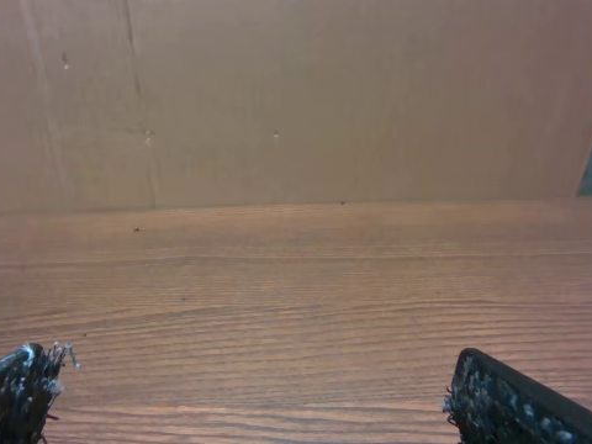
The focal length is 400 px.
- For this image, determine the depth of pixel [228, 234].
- 21.5 in
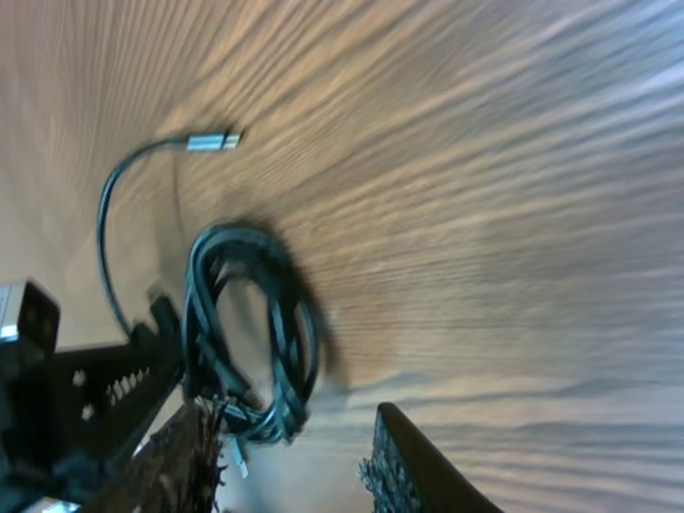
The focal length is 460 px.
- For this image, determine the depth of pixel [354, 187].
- 7.0 in
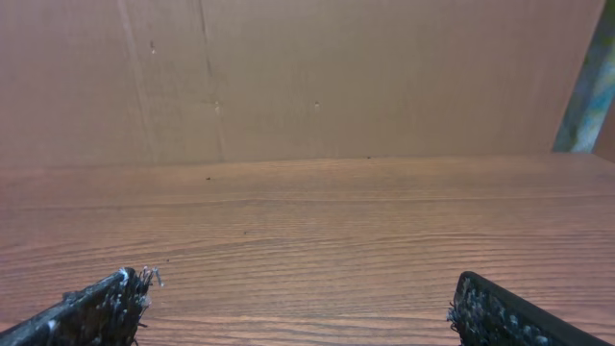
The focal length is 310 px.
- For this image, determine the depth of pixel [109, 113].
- 24.1 in
